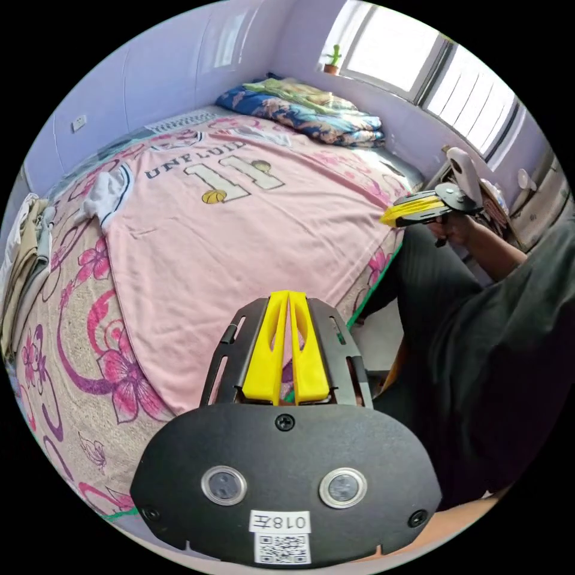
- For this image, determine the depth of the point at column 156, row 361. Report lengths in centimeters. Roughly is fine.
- 15 cm
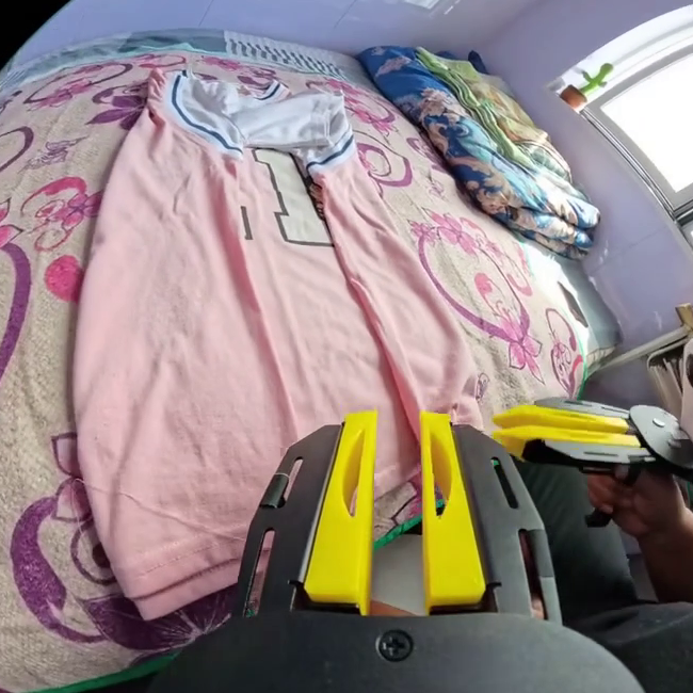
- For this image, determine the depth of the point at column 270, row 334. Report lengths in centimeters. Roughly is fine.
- 24 cm
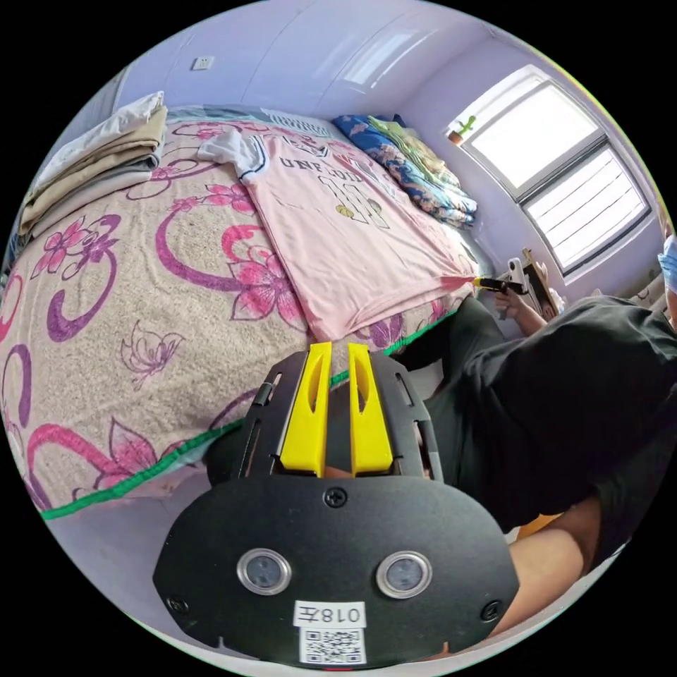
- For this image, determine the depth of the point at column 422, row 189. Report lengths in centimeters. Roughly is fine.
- 82 cm
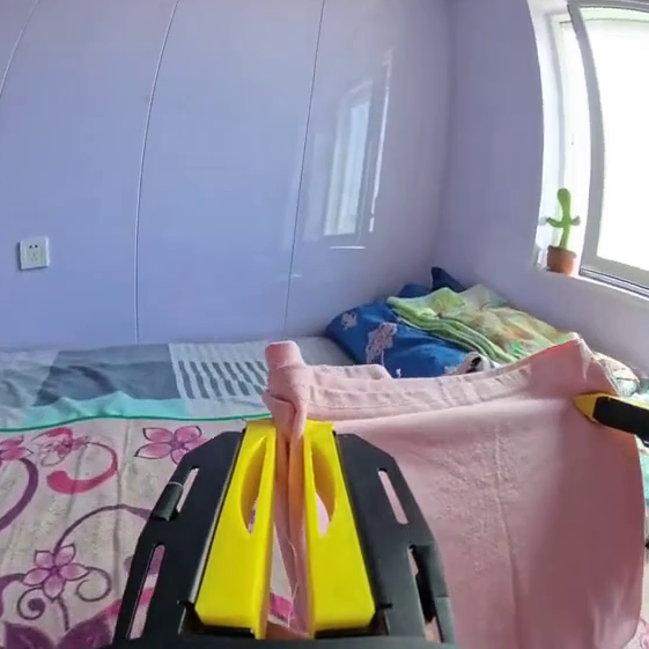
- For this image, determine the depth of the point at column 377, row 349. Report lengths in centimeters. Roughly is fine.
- 106 cm
